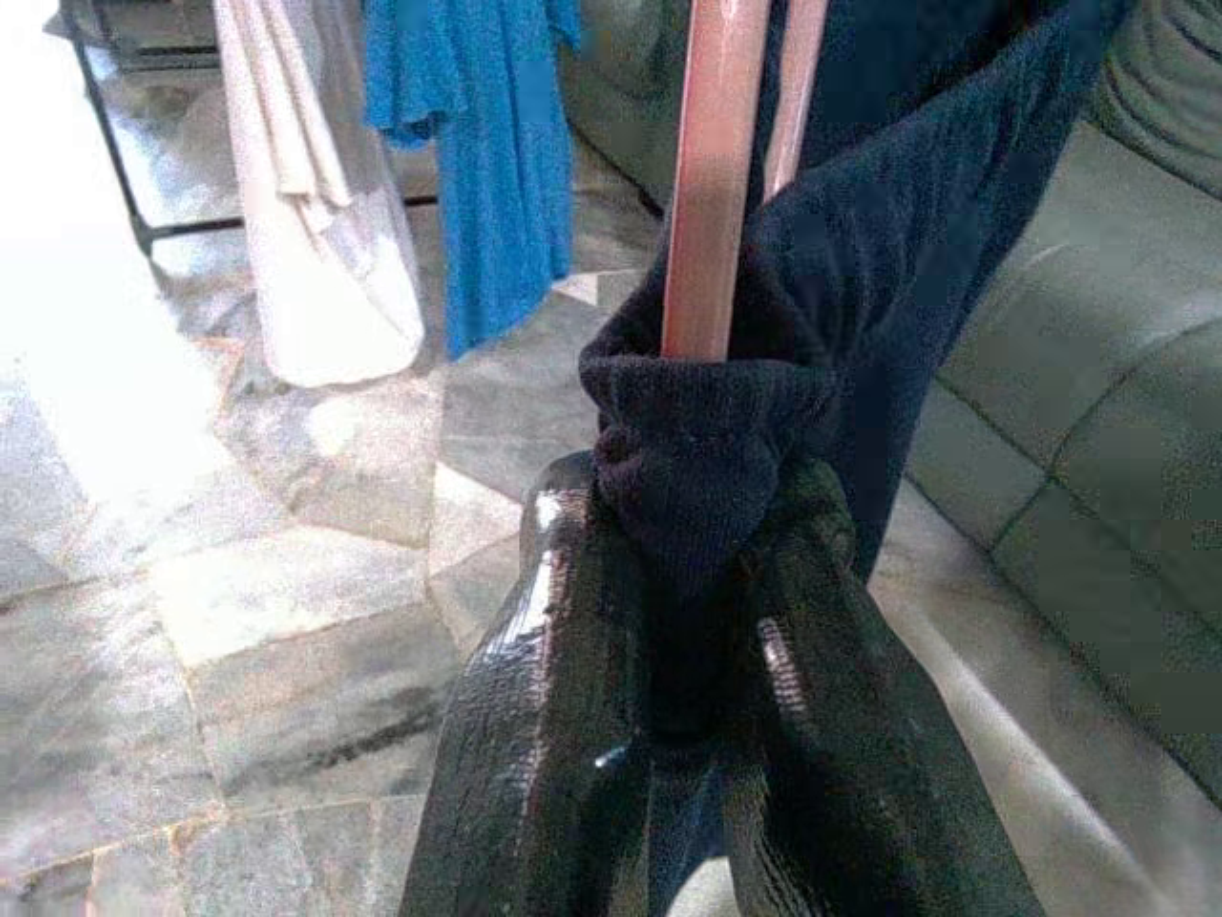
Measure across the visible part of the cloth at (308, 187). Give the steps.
True size ≈ 18.0 cm
Opposite edges: (240, 198), (389, 175)
Size in pixels = √((389 - 240)² + (198 - 175)²) = 151 px
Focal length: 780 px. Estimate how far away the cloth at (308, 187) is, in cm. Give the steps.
Distance = focal length × true size / size in pixels = 780 × 18.0 / 151 = 93.0 cm
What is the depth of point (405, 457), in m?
1.056
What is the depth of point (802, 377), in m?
0.068
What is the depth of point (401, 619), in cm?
89.3
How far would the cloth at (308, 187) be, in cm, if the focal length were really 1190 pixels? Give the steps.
Distance = focal length × true size / size in pixels = 1190 × 18.0 / 151 = 141.9 cm
